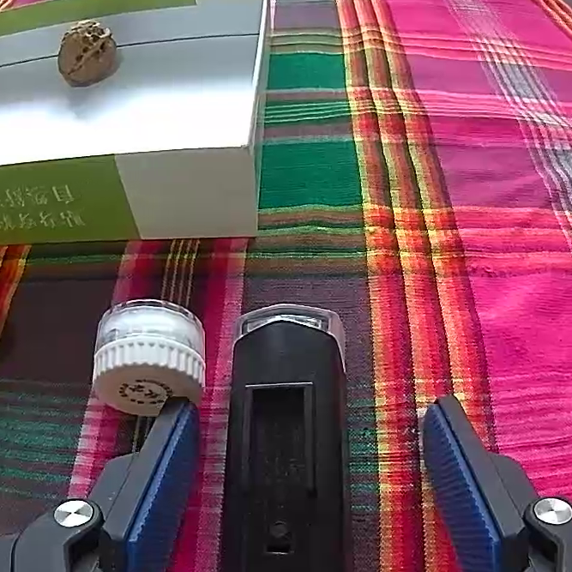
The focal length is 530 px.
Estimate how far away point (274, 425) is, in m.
0.10
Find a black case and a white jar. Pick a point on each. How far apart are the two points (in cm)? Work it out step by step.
Black case: at (285, 458), depth ≈ 10.1 cm
White jar: at (149, 355), depth ≈ 11.1 cm
Offset across the image ≈ 3.5 cm
Depth offset = 11.1 − 10.1 = 1.0 cm
Total distance = √(offset across the image² + depth offset²) = √(3.5² + 1.0²) = 3.6 cm
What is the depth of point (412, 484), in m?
0.12
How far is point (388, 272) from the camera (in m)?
0.15
